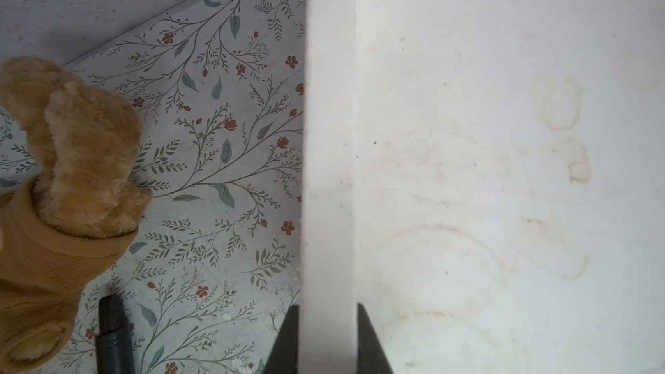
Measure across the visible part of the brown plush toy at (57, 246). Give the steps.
True span: about 23.7 cm
Endpoints: (41, 363), (81, 81)
Apparent span = sqrt((81 - 41)^2 + (363 - 81)^2) = 285 px
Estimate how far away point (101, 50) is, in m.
0.36
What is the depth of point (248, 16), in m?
0.36
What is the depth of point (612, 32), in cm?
11.5
